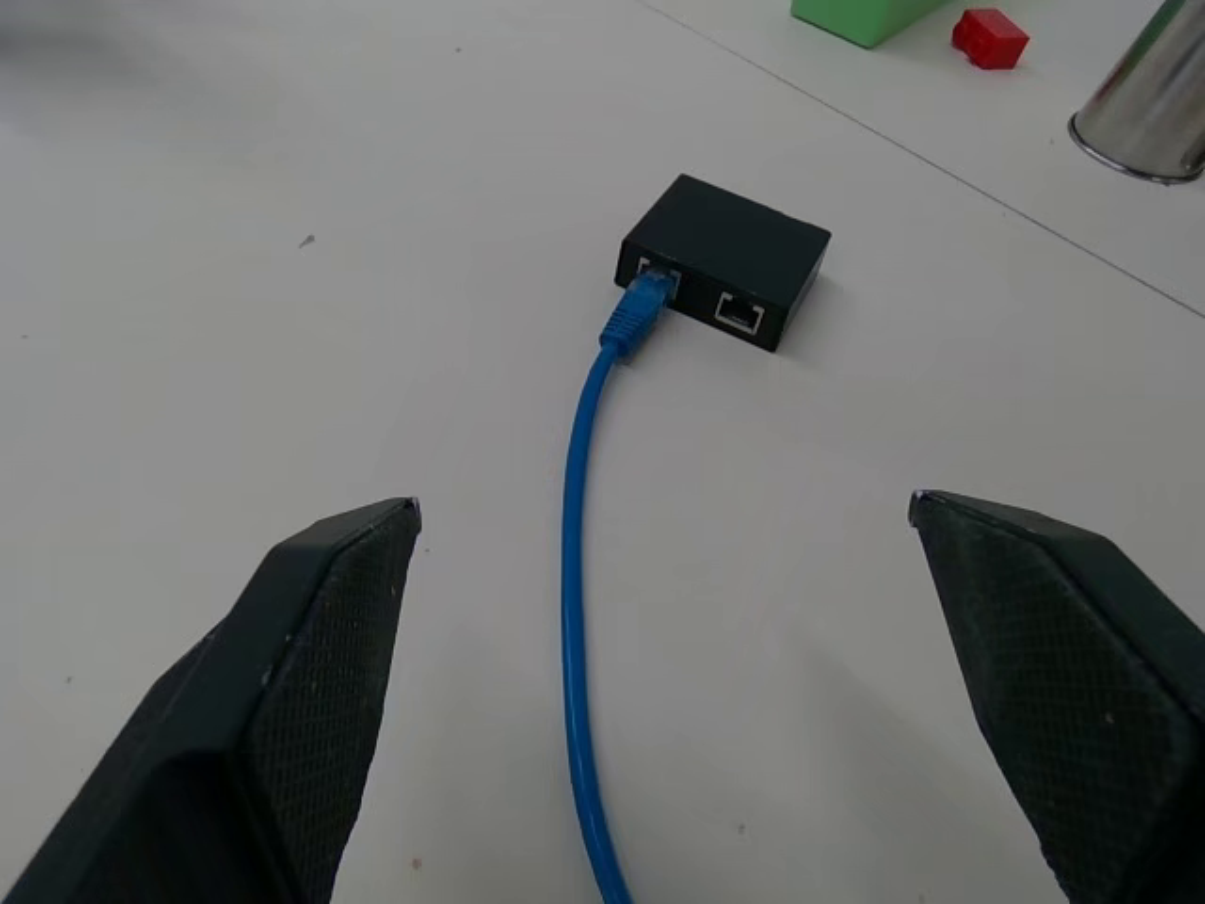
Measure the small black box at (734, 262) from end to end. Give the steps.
Actual span ≈ 5.5 cm
Opposite edges: (640, 222), (804, 293)
Span in the image = sqrt((804 - 640)^2 + (293 - 222)^2) = 179 px
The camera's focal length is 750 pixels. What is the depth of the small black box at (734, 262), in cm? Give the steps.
Distance = focal length * actual span / span in the image = 750 * 5.5 / 179 = 23.0 cm
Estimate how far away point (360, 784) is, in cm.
7.9
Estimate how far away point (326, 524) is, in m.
0.088
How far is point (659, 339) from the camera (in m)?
0.226
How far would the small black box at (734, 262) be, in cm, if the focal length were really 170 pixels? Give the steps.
Distance = focal length * actual span / span in the image = 170 * 5.5 / 179 = 5.2 cm
